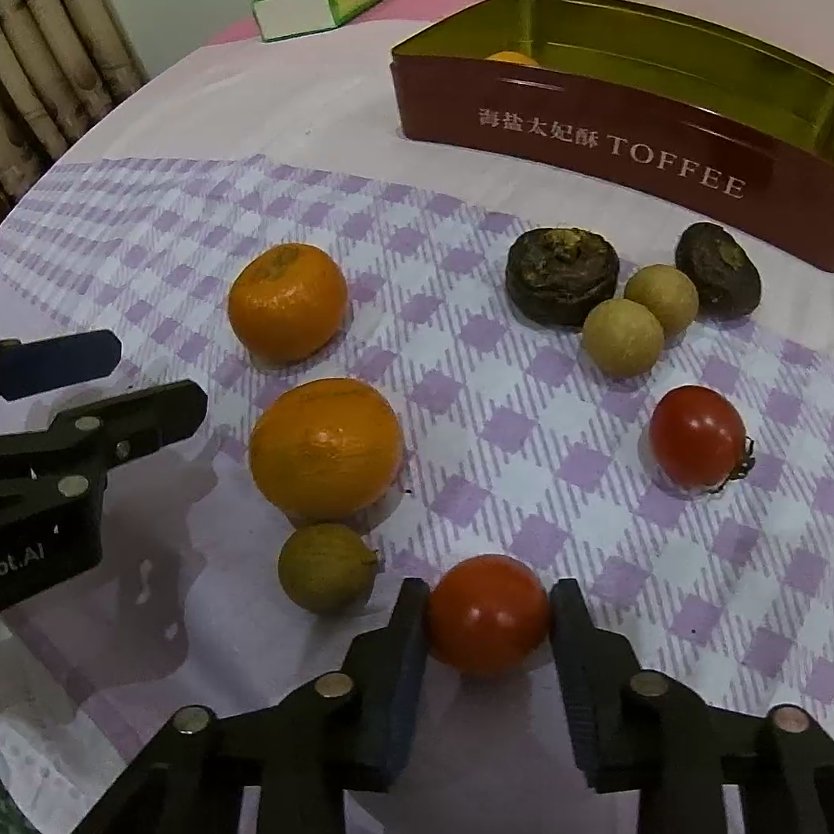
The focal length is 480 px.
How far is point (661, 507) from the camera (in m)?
0.135
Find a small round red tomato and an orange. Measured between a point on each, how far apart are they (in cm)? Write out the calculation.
Small round red tomato: pixel (489, 607), depth ≈ 10.2 cm
Orange: pixel (288, 299), depth ≈ 13.5 cm
Offset across the image ≈ 10.4 cm
Depth offset = 13.5 − 10.2 = 3.3 cm
Distance = √(offset across the image² + depth offset²) = √(10.4² + 3.3²) = 10.9 cm
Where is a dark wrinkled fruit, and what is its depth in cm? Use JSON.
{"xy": [711, 257], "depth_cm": 14.0}
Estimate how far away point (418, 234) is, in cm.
17.7
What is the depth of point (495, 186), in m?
0.187
